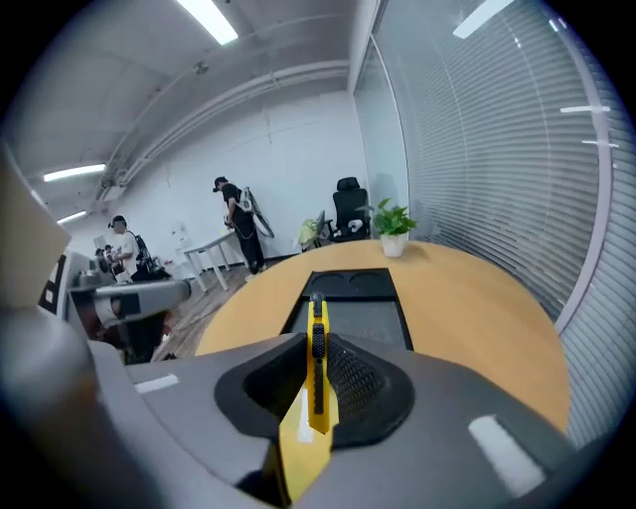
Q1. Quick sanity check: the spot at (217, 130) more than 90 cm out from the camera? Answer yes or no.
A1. Yes

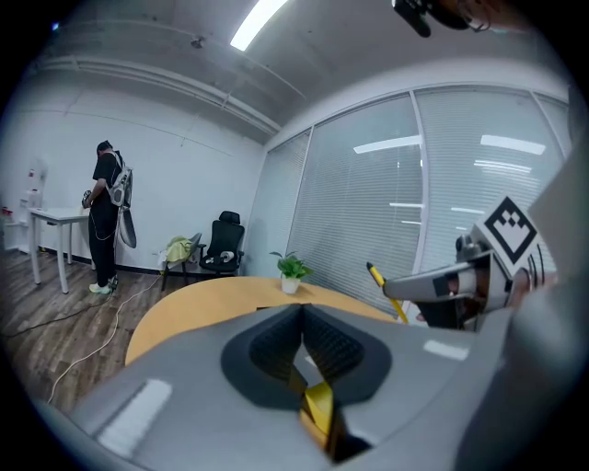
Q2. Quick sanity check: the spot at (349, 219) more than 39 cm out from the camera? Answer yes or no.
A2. Yes

